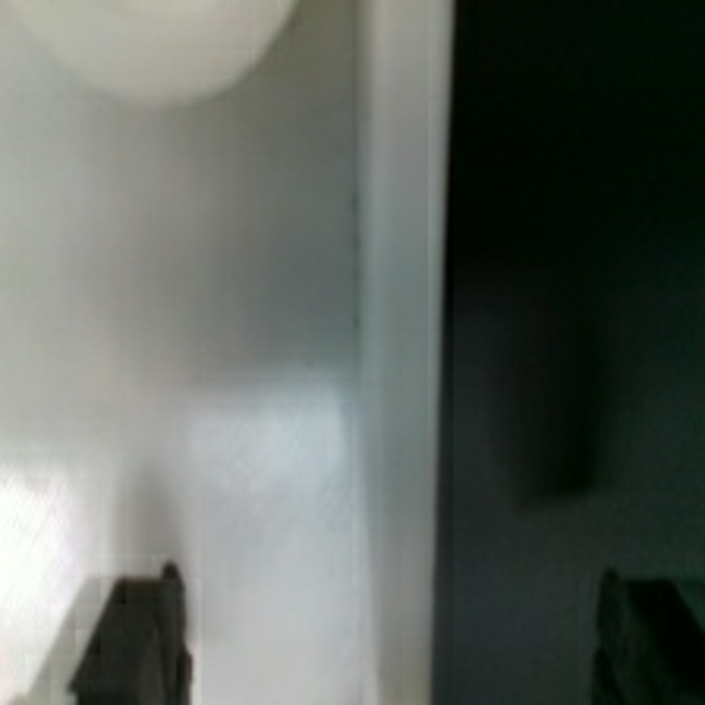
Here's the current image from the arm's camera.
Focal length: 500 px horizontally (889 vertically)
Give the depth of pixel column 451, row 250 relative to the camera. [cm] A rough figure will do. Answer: That's 9 centimetres.
